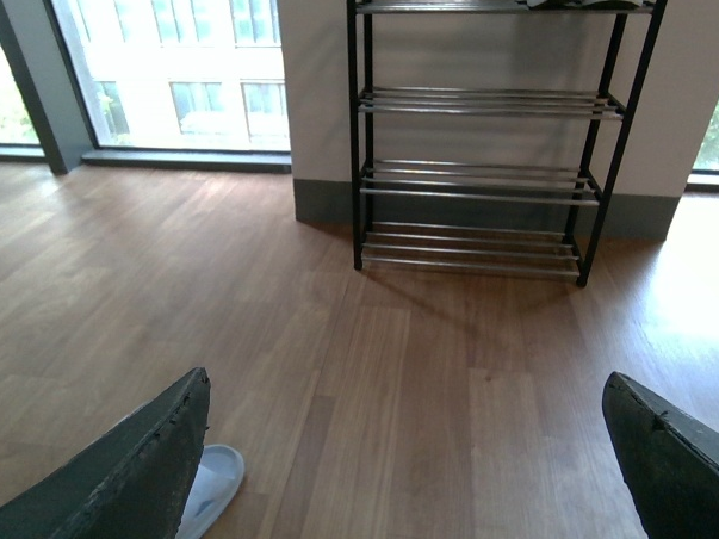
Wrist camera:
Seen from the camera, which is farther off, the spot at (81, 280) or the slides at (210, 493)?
spot at (81, 280)

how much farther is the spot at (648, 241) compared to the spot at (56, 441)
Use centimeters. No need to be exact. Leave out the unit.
51

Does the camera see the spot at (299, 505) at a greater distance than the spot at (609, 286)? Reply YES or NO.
NO

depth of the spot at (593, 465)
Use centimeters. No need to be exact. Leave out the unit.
65

